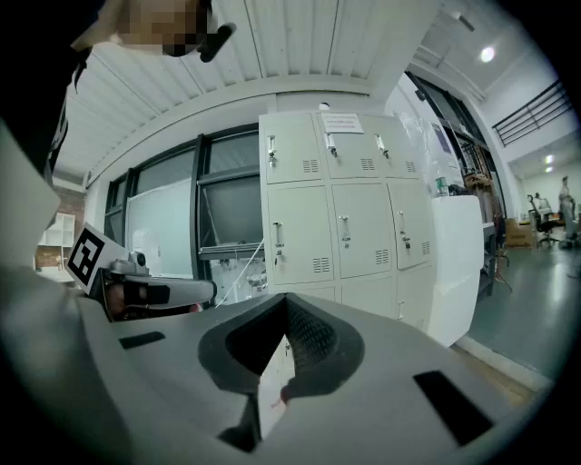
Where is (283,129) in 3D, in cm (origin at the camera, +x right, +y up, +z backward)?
(-3.7, 51.7, -61.4)

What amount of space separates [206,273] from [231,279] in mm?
309

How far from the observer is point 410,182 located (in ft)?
1.882

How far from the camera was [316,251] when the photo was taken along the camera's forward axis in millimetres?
570

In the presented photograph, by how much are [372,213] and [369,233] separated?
0.094 metres

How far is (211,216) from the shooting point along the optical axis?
138.1 cm

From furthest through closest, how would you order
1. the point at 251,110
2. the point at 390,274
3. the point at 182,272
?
1. the point at 182,272
2. the point at 251,110
3. the point at 390,274

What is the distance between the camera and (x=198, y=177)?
4.388 ft

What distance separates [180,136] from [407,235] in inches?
98.70

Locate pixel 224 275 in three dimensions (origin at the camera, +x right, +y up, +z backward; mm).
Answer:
(-735, -511, -1396)

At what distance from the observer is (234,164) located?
1.441 m

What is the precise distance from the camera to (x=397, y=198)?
571 mm

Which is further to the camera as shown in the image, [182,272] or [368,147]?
[182,272]

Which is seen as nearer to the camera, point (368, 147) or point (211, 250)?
point (368, 147)

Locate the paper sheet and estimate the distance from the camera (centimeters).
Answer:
(343, 122), 60.8 centimeters

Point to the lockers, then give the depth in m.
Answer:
(350, 227), 0.572 m

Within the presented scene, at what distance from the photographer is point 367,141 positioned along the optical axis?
1.956 ft

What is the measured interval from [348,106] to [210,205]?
1628 millimetres

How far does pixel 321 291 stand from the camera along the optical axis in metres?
0.557
